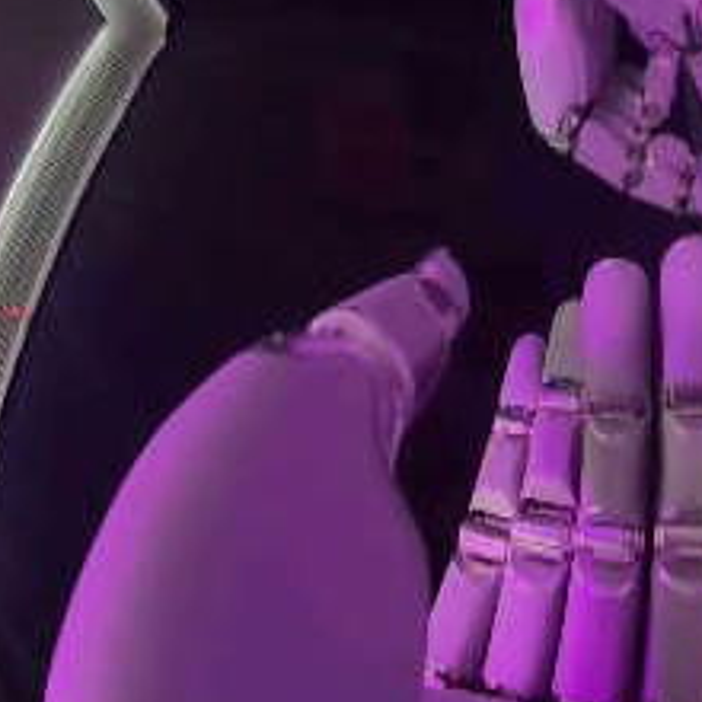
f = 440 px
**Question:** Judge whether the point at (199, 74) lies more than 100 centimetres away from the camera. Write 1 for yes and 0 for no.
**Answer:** 1

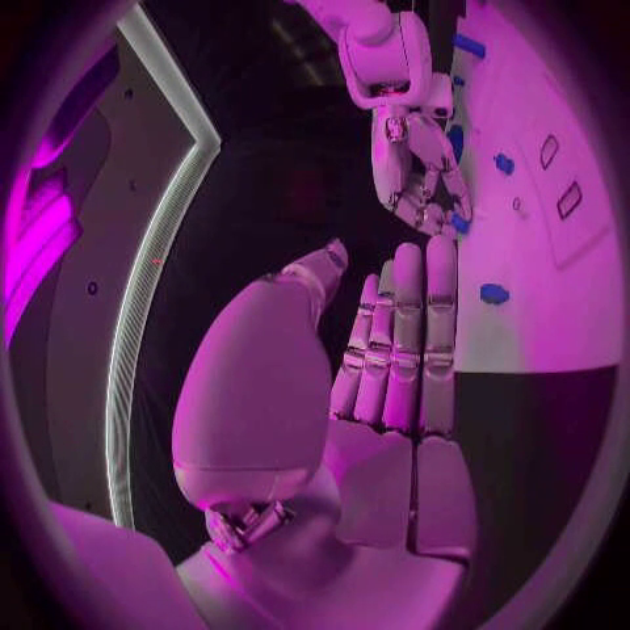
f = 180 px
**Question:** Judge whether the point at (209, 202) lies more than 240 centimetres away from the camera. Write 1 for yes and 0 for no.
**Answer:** 0

